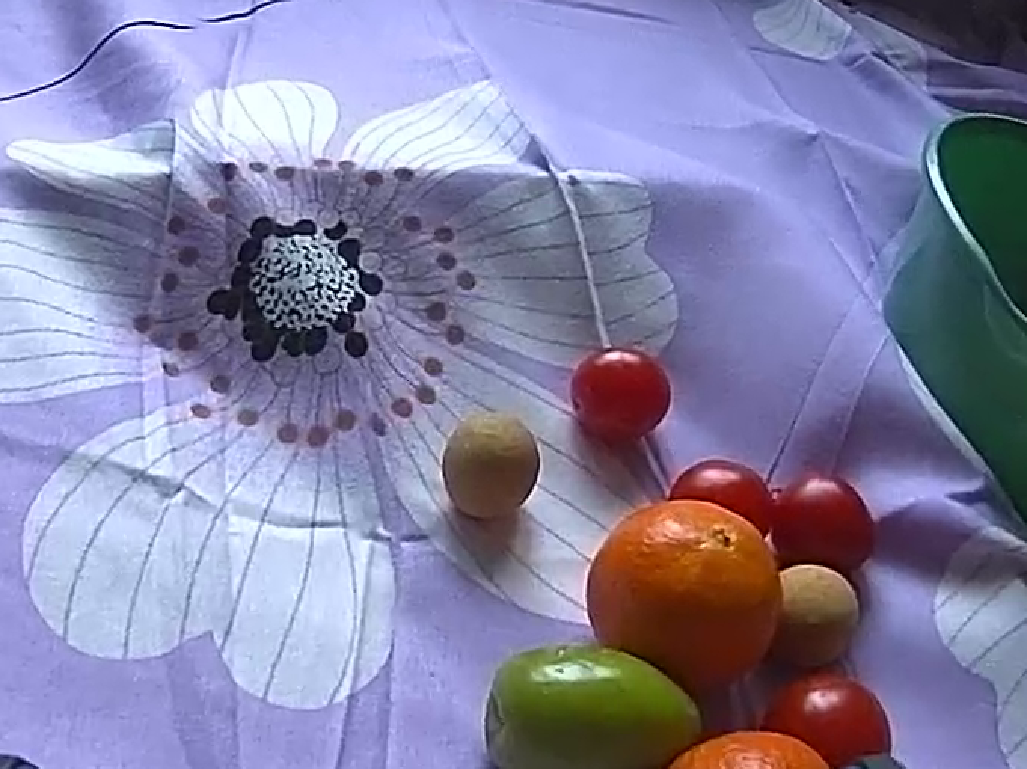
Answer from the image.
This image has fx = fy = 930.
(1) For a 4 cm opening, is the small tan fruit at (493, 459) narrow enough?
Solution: yes
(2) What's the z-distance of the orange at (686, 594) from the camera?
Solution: 19.7 cm
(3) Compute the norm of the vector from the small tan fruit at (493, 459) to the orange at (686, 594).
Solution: 6.3 cm
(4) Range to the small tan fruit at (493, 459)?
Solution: 23.3 cm
